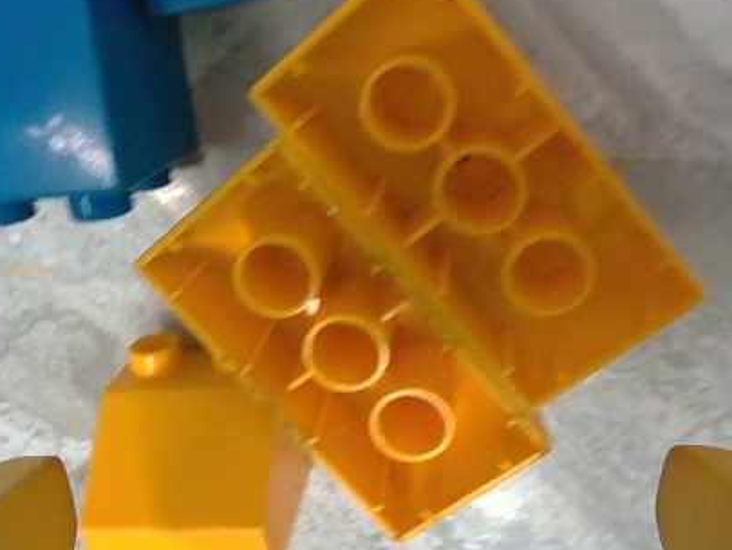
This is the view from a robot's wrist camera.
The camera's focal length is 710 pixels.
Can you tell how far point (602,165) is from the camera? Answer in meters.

Its depth is about 0.094 m.

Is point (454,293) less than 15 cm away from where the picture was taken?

Yes.

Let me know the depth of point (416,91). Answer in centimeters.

9.8 cm.

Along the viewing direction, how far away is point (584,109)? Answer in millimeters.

It's roughly 114 mm from the lens.

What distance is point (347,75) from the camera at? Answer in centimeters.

That's 9.8 cm.

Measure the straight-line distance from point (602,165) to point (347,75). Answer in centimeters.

That's roughly 3.7 cm.

